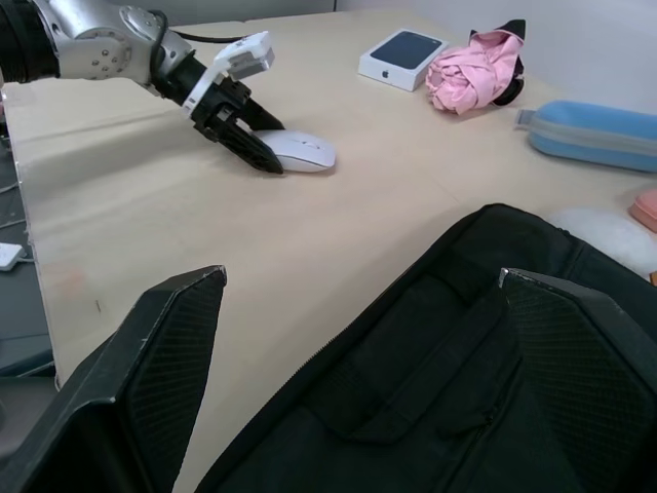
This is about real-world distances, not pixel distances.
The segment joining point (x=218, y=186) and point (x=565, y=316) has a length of 14.0 inches.
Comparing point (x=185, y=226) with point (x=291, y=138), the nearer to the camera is point (x=185, y=226).
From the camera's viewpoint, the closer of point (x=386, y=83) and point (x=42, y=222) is point (x=42, y=222).
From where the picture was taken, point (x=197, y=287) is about 3.3 inches away.
